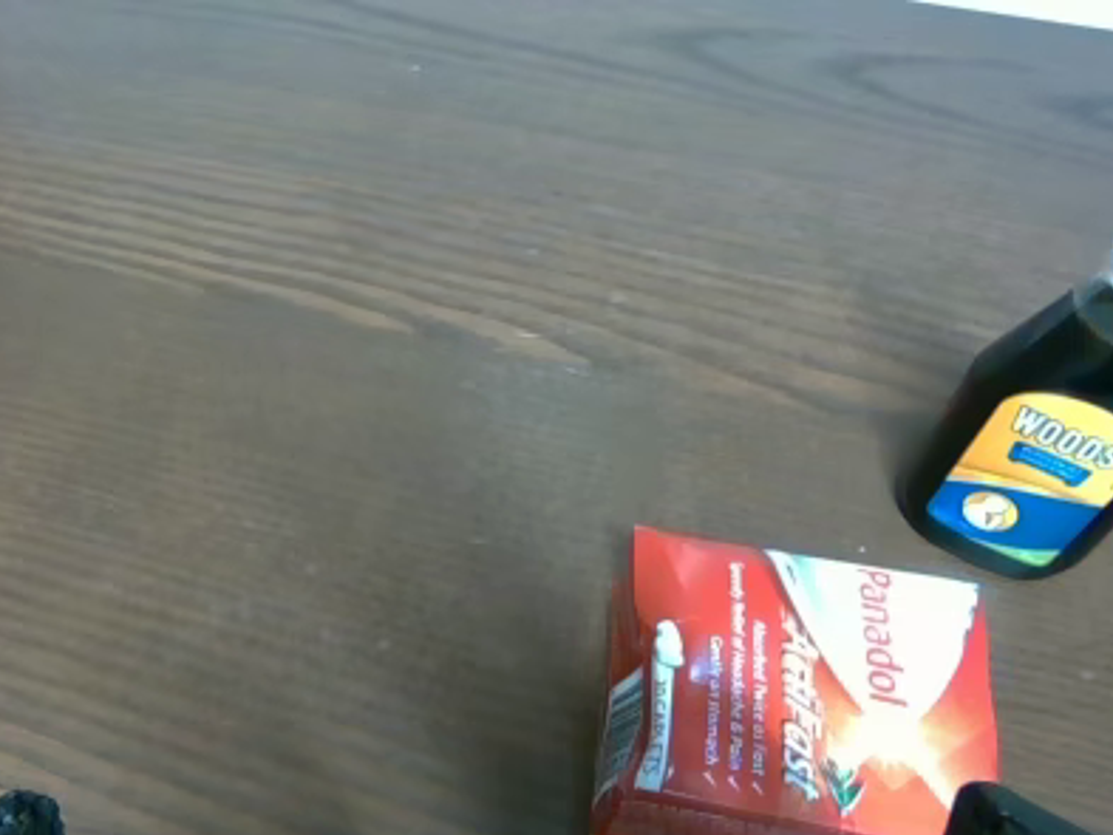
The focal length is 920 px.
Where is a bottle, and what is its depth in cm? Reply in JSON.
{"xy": [1063, 434], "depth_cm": 22.1}
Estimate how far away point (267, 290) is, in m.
0.33
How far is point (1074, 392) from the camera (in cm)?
21.4
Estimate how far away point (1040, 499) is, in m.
0.24
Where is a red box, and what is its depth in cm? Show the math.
Location: (800, 726)
Opposite edges: (609, 686), (995, 750)
Size in the image = √((995 - 609)² + (750 - 686)²) = 391 px
Real size ≈ 8.2 cm
Distance = focal length × real size / size in the image = 920 × 8.2 / 391 = 19.3 cm
